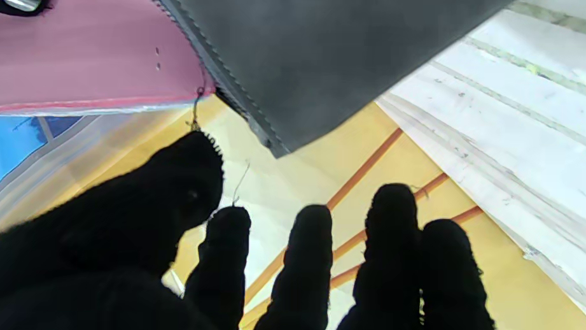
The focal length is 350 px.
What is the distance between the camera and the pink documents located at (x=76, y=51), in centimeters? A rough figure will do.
Close to 16 cm.
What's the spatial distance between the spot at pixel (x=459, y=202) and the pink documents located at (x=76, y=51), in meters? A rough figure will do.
Looks like 0.52 m.
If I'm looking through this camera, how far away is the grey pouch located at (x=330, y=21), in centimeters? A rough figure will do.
The depth is 13 cm.
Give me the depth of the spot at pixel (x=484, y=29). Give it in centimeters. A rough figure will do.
Estimated at 27 cm.
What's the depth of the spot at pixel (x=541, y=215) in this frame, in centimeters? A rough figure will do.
Close to 39 cm.
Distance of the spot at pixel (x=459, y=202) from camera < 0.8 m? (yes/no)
yes
